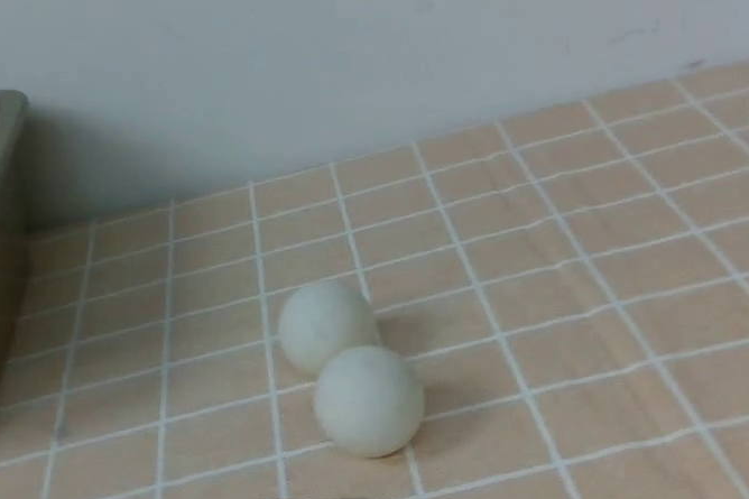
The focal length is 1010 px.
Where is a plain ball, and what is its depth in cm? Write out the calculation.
Location: (368, 387)
Edges: (314, 402), (424, 402)
Apparent size = 424 - 314 = 110 px
True size: about 3.9 cm
Depth = focal length * true size / apparent size = 1010 * 3.9 / 110 = 35.8 cm
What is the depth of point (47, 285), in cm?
54.8
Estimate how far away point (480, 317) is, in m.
0.426
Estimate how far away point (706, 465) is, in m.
0.329
